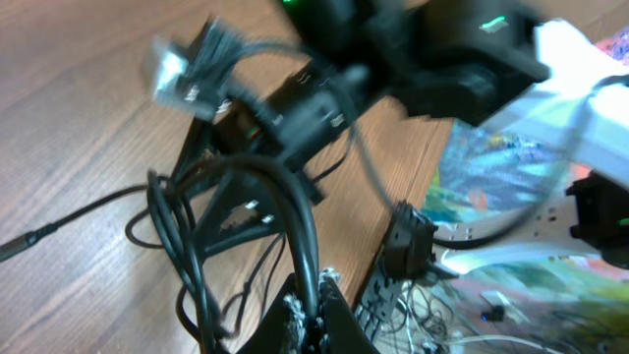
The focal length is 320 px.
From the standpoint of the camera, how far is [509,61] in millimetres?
178

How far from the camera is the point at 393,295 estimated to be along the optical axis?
0.583 m

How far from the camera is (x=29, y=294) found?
1.207ft

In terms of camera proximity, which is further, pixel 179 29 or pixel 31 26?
pixel 179 29

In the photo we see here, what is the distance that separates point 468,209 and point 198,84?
4.133 ft

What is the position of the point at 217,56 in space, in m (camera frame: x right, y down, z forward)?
(-0.054, -0.067, 0.177)

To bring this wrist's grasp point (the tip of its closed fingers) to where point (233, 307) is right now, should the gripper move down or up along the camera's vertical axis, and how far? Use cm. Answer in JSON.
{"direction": "down", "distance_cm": 15.9}

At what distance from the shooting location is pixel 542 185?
100.3 cm

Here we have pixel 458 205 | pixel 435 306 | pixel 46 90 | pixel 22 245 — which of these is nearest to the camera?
pixel 22 245

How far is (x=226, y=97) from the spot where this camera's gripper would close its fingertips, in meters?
0.135

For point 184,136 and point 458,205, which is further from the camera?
point 458,205

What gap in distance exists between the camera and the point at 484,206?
1185 mm

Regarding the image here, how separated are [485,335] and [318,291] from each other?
1.970 meters

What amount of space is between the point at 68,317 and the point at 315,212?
381mm

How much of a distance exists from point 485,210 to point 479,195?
0.282 feet

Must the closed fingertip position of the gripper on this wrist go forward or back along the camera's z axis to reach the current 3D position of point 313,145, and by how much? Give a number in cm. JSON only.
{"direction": "forward", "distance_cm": 13.4}

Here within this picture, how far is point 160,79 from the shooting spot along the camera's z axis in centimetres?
16.4

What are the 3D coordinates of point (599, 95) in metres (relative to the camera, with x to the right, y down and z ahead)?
(0.181, -0.052, 0.202)

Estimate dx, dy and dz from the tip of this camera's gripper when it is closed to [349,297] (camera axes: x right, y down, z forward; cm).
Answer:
(6.2, 18.1, 47.6)

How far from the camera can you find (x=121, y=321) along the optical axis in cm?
40.1

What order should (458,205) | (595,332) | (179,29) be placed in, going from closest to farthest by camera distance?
(179,29) → (458,205) → (595,332)

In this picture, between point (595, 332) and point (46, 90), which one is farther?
point (595, 332)

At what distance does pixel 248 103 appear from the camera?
215 mm

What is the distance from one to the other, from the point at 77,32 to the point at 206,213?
0.476m

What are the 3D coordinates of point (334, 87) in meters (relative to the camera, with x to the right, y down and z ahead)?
(0.013, -0.063, 0.221)

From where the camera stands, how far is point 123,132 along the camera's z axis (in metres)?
0.474

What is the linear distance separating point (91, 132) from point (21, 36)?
0.544 ft
